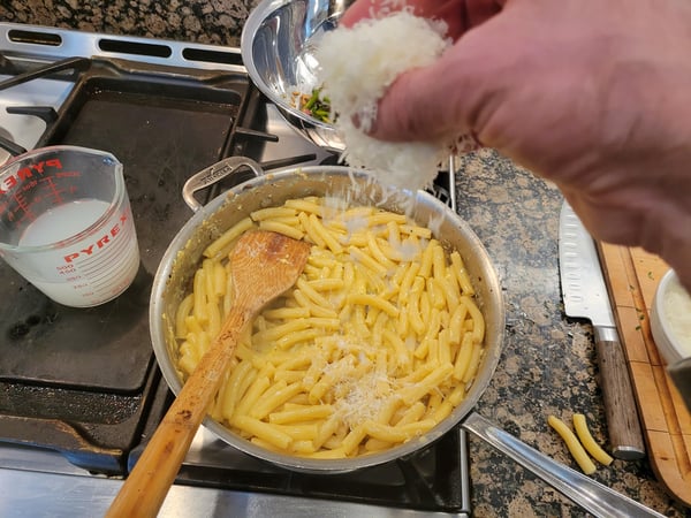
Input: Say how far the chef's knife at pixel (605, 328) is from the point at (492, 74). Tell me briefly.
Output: Approximately 0.332 m.
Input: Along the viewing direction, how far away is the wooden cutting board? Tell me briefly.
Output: Somewhere near 0.609 m.
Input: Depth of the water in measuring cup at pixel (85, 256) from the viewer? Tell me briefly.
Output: 0.591 m from the camera.
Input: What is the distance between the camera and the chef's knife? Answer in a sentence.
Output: Its depth is about 0.636 m.
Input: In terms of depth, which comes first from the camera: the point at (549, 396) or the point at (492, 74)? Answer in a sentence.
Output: The point at (492, 74) is nearer.
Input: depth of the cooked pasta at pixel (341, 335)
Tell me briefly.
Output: Roughly 0.625 m from the viewpoint.
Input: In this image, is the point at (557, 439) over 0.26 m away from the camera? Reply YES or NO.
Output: YES
